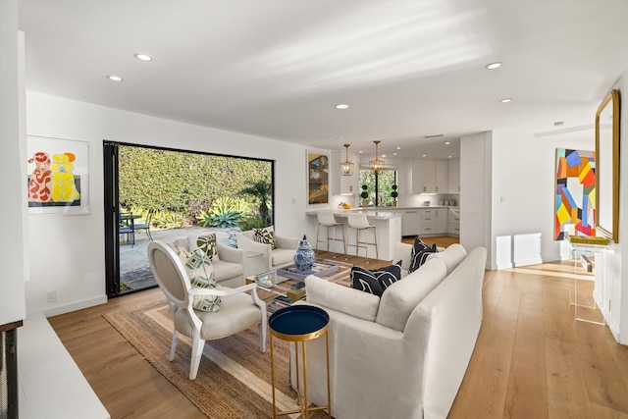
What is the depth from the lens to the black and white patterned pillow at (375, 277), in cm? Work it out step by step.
Edge pixels: (350, 281), (401, 277)
Actual size parallel to the image plane ≈ 34.7 cm
Size in the image = √((401 − 350)² + (281 − 277)²) = 51 px
Focal length ≈ 290 px
Depth = focal length × actual size / size in the image = 290 × 34.7 / 51 = 197.3 cm
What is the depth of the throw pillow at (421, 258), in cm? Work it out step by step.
Edge pixels: (408, 269), (436, 245)
Actual size parallel to the image plane ≈ 35.5 cm
Size in the image = √((436 − 408)² + (269 − 245)²) = 37 px
Depth = focal length × actual size / size in the image = 290 × 35.5 / 37 = 278.2 cm
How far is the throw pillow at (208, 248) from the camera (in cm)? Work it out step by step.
Edge pixels: (212, 233), (212, 261)
Actual size parallel to the image plane ≈ 36.9 cm
Size in the image = 261 − 233 = 28 px
Depth = focal length × actual size / size in the image = 290 × 36.9 / 28 = 382.2 cm
